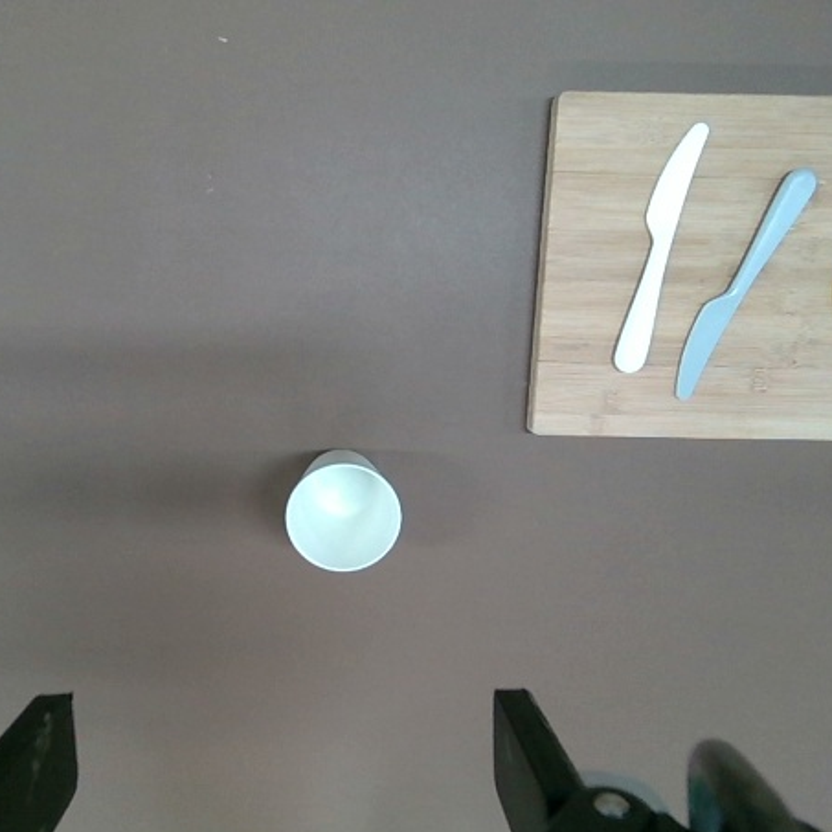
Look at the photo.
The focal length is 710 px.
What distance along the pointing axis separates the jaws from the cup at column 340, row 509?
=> about 0.382 meters
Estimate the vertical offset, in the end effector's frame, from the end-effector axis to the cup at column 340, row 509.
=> down 0.035 meters
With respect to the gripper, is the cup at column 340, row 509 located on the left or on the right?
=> right
